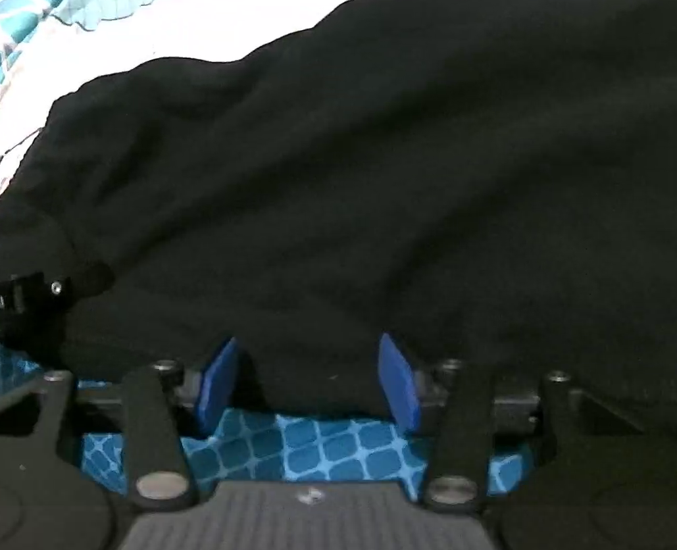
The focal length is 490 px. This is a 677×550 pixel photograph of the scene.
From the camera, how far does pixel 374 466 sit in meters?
0.12

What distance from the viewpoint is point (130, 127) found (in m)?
0.22

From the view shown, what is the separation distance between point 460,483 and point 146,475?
42mm

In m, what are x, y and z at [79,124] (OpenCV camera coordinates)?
(-0.136, -0.077, 0.224)

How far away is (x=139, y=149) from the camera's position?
215 millimetres

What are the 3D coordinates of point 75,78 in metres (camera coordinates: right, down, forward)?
(-0.300, -0.220, 0.469)

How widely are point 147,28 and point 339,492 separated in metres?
0.51

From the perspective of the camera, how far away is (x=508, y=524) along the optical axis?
0.170 feet

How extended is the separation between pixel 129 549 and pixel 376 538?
0.093 feet

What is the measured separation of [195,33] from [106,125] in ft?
0.65

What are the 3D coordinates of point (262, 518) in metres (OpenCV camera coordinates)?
(-0.009, 0.030, 0.055)

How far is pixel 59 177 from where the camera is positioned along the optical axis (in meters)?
0.22

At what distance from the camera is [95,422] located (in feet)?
0.27

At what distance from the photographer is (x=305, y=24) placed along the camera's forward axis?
29.8 centimetres

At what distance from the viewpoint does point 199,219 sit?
0.19 m

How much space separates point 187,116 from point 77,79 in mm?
357

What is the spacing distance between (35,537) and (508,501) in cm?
5.8

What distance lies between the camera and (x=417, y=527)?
54 mm
